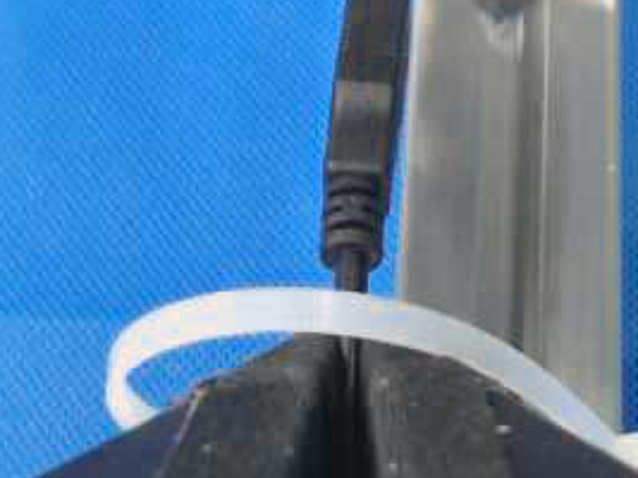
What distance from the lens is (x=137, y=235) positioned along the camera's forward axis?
0.796ft

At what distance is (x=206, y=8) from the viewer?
26.2 cm

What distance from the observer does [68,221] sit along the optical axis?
0.244 m

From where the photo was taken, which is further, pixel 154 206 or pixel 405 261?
pixel 154 206

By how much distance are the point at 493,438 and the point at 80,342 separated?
0.434 feet

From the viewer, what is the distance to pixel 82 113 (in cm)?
25.4

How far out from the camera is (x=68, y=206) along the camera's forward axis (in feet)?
0.806

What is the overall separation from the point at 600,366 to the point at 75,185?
0.307ft

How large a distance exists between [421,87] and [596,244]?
0.113ft

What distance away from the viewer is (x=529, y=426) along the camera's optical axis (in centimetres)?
11.6

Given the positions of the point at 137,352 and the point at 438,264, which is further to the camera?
the point at 438,264

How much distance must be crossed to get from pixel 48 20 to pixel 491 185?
89mm

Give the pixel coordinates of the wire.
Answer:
(366, 103)

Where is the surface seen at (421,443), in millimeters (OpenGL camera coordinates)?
(7, -15, -110)

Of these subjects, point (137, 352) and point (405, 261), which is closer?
point (137, 352)

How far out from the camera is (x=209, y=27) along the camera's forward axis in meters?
0.260

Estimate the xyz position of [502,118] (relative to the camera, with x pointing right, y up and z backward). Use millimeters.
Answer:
(26, 17, -219)

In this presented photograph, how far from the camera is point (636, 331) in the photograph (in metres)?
0.229
